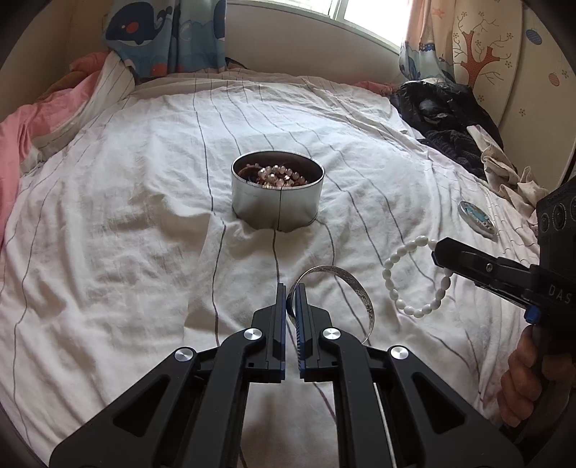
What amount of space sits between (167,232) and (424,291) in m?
0.25

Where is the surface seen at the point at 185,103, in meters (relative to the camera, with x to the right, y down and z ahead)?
(-0.281, -0.365, 0.494)

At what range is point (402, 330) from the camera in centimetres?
15.3

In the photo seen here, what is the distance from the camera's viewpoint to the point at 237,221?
0.20 meters

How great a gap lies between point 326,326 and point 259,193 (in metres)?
0.14

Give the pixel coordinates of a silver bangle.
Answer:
(352, 283)

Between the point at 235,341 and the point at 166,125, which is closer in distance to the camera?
the point at 235,341

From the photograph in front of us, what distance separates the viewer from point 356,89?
855 mm

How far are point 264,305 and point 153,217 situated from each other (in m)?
0.12

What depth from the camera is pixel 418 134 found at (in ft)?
2.17

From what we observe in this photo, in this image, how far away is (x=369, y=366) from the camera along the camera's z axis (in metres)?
0.06

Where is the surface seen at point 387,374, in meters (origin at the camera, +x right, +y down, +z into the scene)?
(0.036, 0.049, 0.061)

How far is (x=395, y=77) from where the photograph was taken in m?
1.03

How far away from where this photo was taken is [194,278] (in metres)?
0.14

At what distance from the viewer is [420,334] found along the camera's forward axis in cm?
14.4

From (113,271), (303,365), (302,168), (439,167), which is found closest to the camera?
(303,365)

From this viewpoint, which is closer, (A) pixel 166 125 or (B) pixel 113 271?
(B) pixel 113 271

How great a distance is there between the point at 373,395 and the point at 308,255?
141 mm
